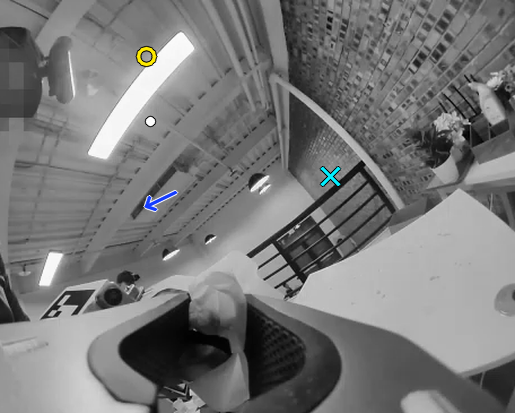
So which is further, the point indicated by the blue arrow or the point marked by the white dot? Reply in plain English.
The point indicated by the blue arrow is deeper.

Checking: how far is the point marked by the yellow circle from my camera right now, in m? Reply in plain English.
Around 1.01m.

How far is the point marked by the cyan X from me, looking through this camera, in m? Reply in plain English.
Depth: 3.41m.

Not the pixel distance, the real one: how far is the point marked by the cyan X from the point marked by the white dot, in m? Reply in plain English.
I get 3.26m.

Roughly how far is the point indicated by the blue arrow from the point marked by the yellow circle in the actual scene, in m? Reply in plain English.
2.11m

